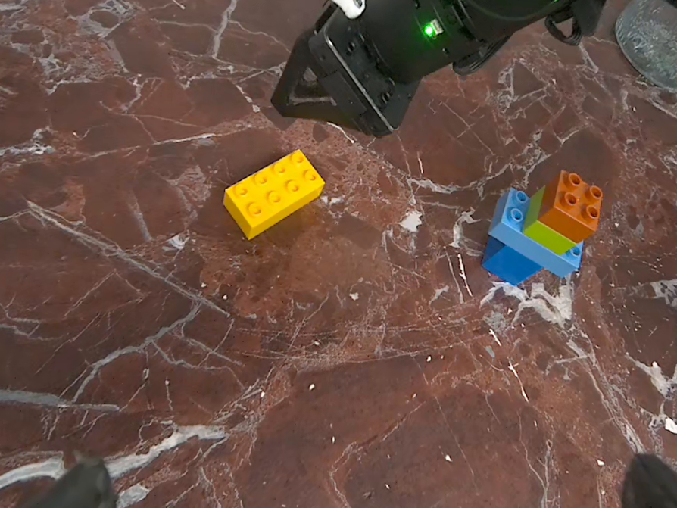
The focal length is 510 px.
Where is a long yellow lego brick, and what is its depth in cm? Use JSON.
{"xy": [275, 202], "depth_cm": 35.0}
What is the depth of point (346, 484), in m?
0.302
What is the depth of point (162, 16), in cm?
41.7
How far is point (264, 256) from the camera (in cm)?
35.0
